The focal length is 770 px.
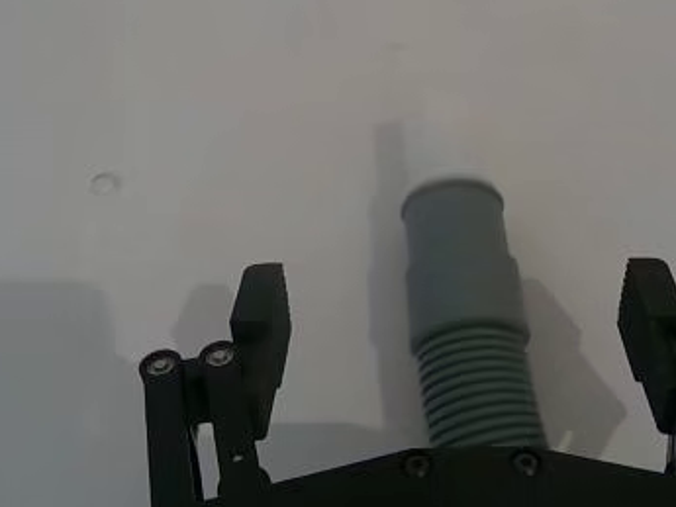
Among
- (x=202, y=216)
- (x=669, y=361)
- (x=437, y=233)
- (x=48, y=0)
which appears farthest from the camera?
(x=48, y=0)

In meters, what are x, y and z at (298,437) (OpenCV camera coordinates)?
(-0.008, 0.041, 0.176)

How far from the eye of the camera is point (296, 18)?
224mm

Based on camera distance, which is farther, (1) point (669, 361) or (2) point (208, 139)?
(2) point (208, 139)

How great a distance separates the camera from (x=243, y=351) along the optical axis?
0.498ft

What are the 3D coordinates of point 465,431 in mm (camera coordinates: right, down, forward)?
(25, 35, 153)

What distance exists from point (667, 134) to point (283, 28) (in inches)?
4.42

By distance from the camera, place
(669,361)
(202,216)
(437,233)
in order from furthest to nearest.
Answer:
(202,216)
(437,233)
(669,361)

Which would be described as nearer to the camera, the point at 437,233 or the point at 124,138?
the point at 437,233

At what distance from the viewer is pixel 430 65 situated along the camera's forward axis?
0.214 m

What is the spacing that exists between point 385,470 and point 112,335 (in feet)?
0.323

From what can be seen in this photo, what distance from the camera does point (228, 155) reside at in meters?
0.208

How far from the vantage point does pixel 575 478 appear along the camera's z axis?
0.354 ft

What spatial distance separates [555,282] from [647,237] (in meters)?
0.027

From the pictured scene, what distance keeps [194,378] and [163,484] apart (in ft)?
0.078

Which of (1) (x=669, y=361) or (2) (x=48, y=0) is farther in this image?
(2) (x=48, y=0)

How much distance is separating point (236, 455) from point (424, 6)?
5.74 inches

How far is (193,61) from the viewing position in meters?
0.220

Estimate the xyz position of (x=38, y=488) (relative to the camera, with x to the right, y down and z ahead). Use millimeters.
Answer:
(-64, 51, 179)

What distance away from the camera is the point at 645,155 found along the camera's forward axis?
19.5 centimetres

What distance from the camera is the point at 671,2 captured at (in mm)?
216

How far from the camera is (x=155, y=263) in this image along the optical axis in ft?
0.643

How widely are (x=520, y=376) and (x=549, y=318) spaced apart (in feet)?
0.093
